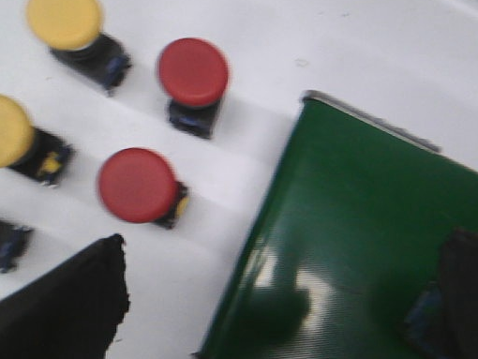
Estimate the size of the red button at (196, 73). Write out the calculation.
True size ~ 3.6 cm
Edge pixels: (158, 73), (228, 73)
Size in pixels = 228 - 158 = 70 px
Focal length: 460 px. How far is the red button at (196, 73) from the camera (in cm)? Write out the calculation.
Depth = focal length * true size / size in pixels = 460 * 3.6 / 70 = 23.7 cm
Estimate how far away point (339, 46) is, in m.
0.340
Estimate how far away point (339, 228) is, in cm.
24.0
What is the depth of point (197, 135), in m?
0.305
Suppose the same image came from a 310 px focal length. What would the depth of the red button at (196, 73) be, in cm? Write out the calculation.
Depth = focal length * true size / size in pixels = 310 * 3.6 / 70 = 15.9 cm
